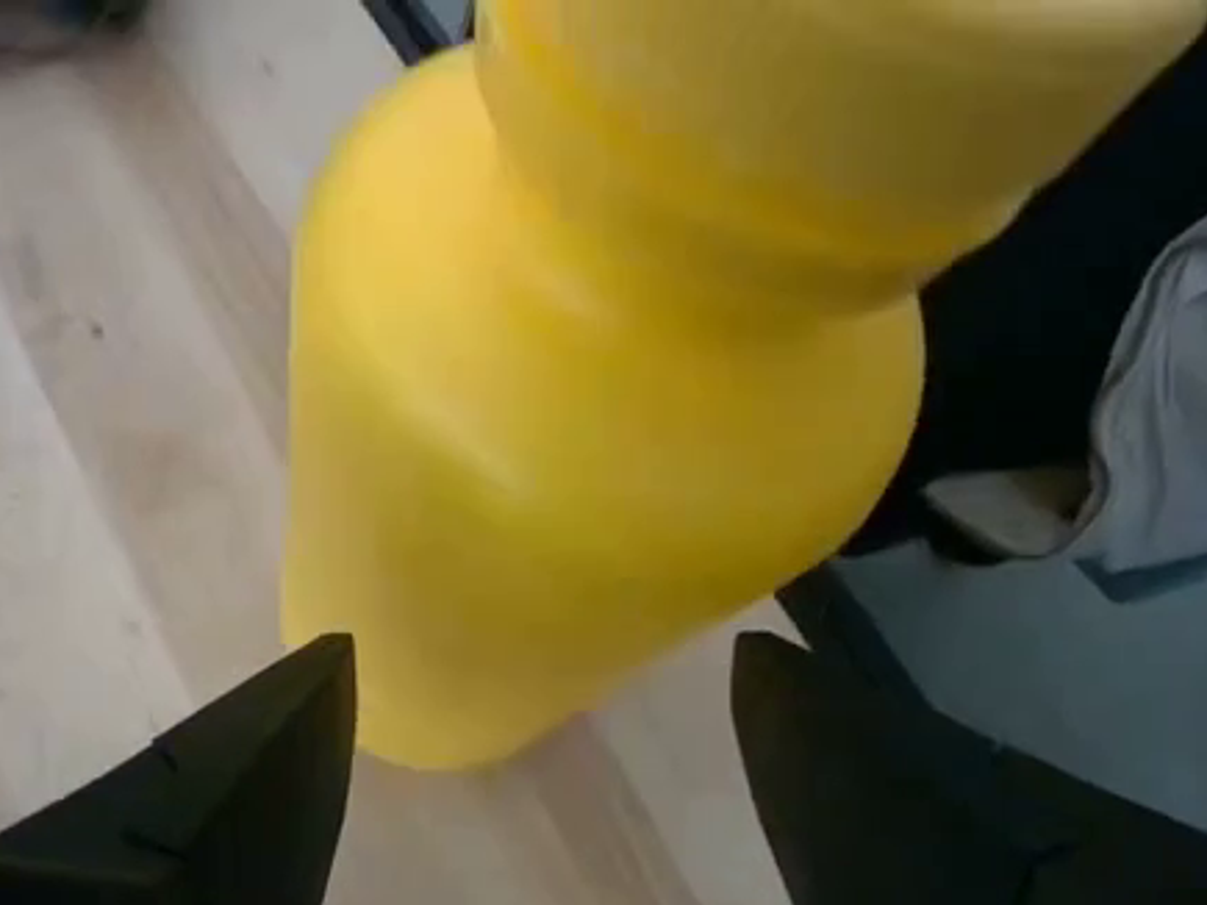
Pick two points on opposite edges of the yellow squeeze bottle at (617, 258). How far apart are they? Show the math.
Actual size ≈ 6.3 cm
Endpoints: (383, 96), (899, 453)
Apparent size = √((899 - 383)² + (453 - 96)²) = 627 px
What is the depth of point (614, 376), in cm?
7.7
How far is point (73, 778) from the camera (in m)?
0.183
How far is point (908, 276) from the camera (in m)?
0.066
